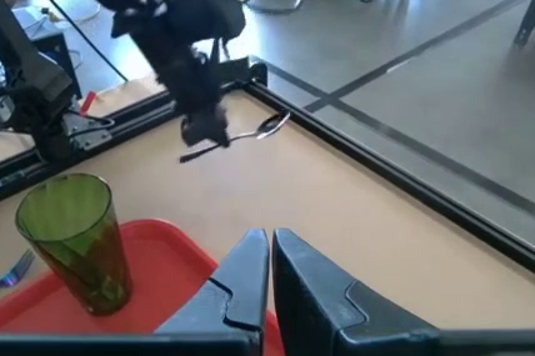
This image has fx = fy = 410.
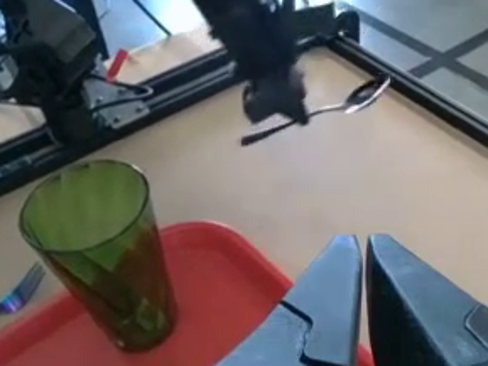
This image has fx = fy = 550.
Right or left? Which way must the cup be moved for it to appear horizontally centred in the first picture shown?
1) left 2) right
2)
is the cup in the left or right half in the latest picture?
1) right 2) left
2)
